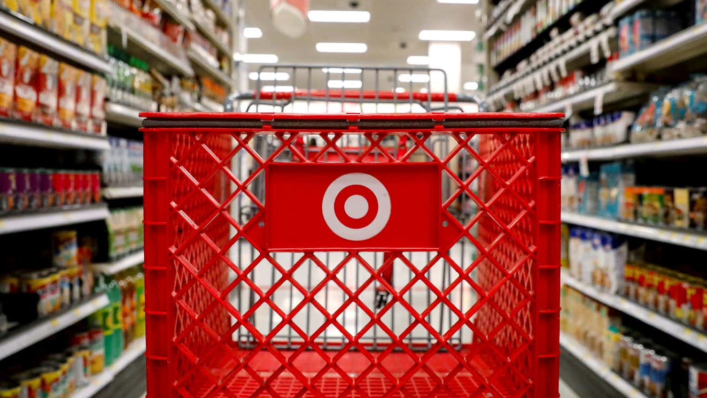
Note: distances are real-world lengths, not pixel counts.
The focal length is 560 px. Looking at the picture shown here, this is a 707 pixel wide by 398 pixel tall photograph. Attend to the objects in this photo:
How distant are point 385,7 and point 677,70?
25.4ft

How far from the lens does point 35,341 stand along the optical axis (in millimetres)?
2066

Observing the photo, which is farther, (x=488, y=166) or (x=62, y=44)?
(x=62, y=44)

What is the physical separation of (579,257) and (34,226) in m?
2.75

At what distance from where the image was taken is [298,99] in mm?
2033

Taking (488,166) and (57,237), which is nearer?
(488,166)

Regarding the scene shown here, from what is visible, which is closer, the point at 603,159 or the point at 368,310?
the point at 368,310

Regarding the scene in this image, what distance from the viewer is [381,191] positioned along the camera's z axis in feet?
3.63

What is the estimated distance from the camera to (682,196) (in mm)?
2263

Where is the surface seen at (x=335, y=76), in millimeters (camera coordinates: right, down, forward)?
(-483, -3356, 15484)

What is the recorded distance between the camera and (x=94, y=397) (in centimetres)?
246

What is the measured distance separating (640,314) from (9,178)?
2.58 meters

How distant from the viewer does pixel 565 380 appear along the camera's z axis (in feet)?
10.3

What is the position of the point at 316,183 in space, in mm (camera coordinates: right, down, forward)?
(-72, -31, 1104)

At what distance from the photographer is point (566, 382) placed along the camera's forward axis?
3.11 meters

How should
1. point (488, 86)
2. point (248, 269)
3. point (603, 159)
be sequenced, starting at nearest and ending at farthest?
point (248, 269) → point (603, 159) → point (488, 86)

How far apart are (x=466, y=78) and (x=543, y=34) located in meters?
13.6

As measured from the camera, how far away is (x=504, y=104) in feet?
16.3

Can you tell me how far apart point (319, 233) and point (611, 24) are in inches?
103

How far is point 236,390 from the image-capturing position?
135 cm

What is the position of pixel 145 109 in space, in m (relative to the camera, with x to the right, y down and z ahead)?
(-1.23, -0.53, 3.33)

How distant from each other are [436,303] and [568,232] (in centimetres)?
289

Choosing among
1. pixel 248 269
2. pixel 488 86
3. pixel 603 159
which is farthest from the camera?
pixel 488 86
